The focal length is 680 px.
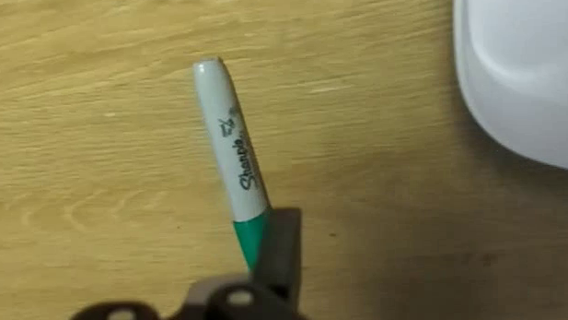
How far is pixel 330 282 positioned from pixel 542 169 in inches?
5.50

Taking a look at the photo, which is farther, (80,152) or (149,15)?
(80,152)

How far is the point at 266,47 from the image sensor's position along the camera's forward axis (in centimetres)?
34.3

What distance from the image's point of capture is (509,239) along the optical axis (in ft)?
1.196

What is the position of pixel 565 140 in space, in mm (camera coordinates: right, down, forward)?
(130, -9, 301)

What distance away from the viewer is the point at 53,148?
39.5 centimetres

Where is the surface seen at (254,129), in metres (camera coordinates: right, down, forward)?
(-0.015, -0.016, 0.365)

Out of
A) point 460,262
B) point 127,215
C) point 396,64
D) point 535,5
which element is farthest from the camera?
point 127,215

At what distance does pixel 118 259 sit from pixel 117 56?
131 millimetres

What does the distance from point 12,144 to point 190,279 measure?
128 millimetres

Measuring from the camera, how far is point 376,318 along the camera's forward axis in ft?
1.331

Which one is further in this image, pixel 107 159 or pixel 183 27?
pixel 107 159

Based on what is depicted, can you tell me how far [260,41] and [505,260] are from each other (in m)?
0.181

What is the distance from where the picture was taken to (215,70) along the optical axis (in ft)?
1.123

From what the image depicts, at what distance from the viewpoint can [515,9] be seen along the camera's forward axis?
30.4 centimetres

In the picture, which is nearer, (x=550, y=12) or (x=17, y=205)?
(x=550, y=12)

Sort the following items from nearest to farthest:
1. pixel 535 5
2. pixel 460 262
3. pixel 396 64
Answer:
pixel 535 5 → pixel 396 64 → pixel 460 262

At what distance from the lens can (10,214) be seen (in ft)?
1.385

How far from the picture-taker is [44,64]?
0.371 meters

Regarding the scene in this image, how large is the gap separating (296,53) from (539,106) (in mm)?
122

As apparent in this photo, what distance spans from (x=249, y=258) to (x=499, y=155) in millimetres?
147

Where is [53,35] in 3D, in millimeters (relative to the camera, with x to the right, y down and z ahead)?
(-118, -64, 363)

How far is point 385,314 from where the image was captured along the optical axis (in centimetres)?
40.3
